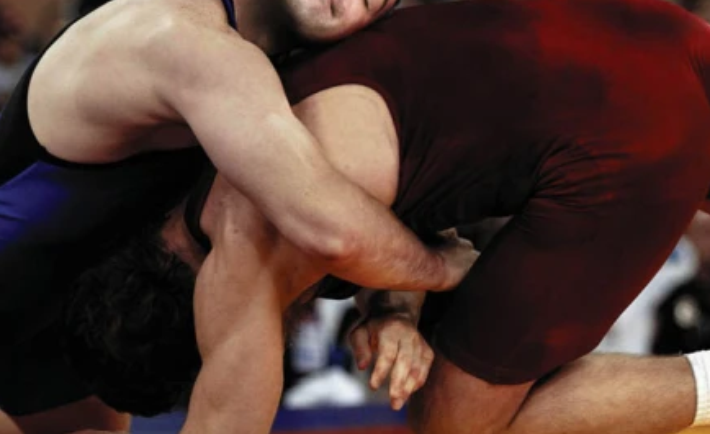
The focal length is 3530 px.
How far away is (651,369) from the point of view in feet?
17.8

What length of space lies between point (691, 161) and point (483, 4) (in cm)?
40

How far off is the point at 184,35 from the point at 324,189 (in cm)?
35

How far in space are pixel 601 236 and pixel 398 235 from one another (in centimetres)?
35

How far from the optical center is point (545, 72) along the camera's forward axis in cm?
501

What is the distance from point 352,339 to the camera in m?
5.18

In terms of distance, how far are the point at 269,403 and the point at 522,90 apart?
22.5 inches

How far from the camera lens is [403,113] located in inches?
197

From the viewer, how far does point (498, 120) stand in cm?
501

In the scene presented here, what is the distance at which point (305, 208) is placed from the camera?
470cm

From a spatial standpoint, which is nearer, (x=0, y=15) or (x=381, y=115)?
(x=381, y=115)

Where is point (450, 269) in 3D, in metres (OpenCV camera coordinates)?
(0.14, 0.08, 5.17)

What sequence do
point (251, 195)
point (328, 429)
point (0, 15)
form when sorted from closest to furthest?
point (251, 195)
point (328, 429)
point (0, 15)

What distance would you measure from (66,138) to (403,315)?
57cm

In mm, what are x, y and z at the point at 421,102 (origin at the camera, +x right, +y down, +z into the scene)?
(94, -163, 5005)

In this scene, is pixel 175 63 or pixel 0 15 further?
pixel 0 15

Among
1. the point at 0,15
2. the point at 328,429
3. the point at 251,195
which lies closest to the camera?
the point at 251,195

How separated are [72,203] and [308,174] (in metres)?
0.75

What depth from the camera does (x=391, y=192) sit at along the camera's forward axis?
5.08 m

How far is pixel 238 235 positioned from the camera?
4.94m

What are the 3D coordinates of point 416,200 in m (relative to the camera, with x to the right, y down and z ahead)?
(0.09, -0.02, 5.17)

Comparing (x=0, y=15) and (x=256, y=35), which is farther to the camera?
(x=0, y=15)

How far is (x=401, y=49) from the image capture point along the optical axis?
5090 mm
